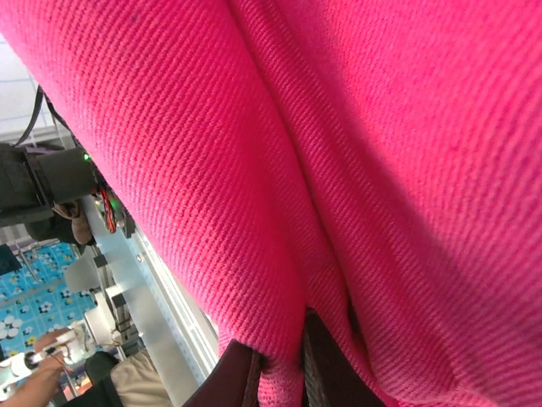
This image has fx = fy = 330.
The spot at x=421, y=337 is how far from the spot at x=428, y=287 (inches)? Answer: 0.5in
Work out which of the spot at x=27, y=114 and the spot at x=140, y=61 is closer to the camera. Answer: the spot at x=140, y=61
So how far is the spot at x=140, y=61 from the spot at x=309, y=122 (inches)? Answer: 1.8in
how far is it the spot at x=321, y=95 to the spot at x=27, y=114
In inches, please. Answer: 30.9in
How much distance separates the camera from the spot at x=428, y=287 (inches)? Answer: 3.3in
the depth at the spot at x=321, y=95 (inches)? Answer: 3.6in
